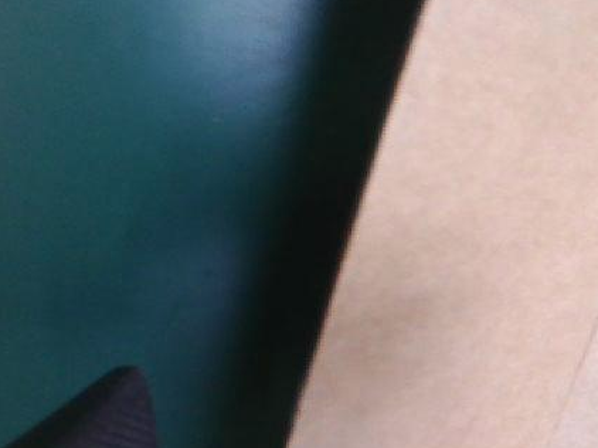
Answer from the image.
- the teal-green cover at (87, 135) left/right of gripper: Left.
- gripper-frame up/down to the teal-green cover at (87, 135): Up 39 mm.
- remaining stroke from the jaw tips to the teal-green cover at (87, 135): 37 mm.
